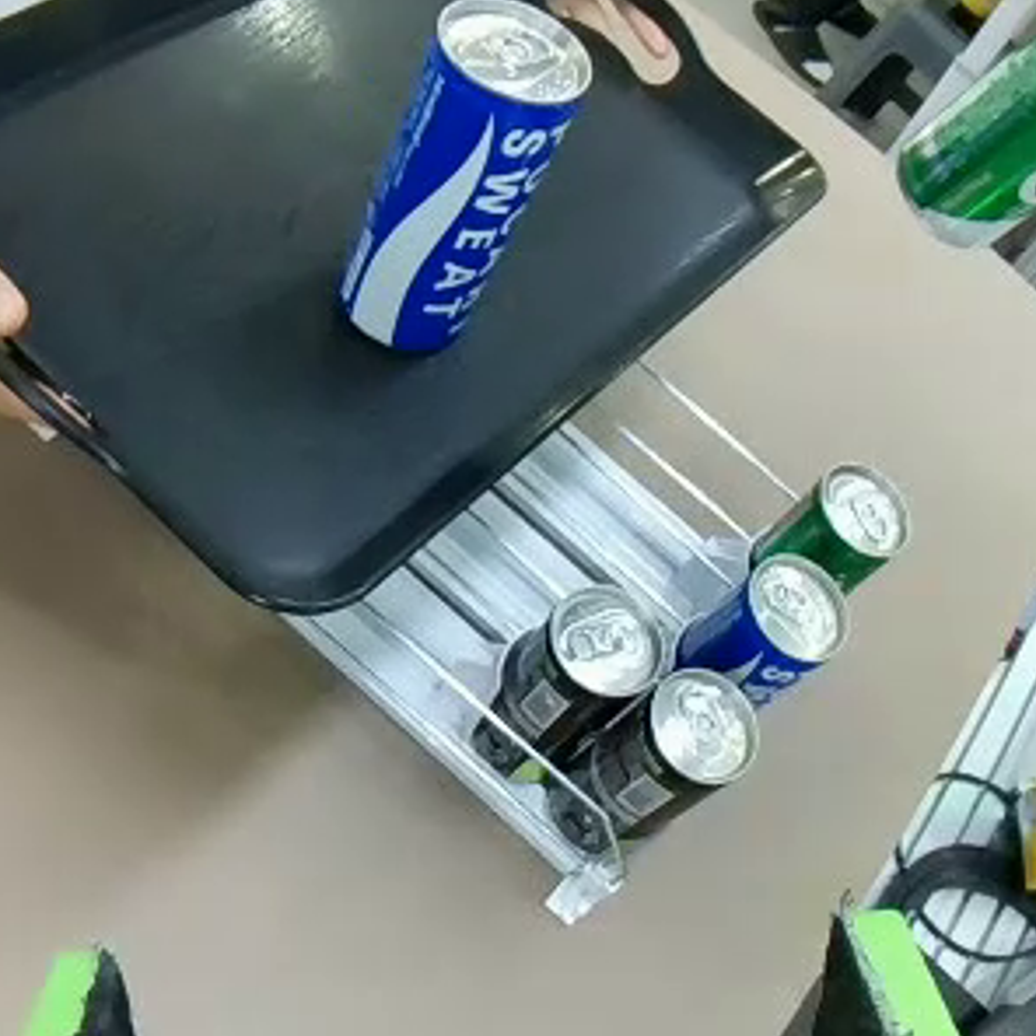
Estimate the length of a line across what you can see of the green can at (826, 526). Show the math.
Real size ≈ 4.8 cm
Opposite edges: (798, 500), (872, 570)
Apparent size = √((872 - 798)² + (570 - 500)²) = 102 px
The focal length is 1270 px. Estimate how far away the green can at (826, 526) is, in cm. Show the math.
Distance from the camera = focal length × real size / apparent size = 1270 × 4.8 / 102 = 59.8 cm
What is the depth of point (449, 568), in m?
0.66
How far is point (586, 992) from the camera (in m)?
0.59
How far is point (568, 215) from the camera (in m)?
0.57
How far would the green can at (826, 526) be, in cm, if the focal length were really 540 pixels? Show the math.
Distance from the camera = focal length × real size / apparent size = 540 × 4.8 / 102 = 25.4 cm
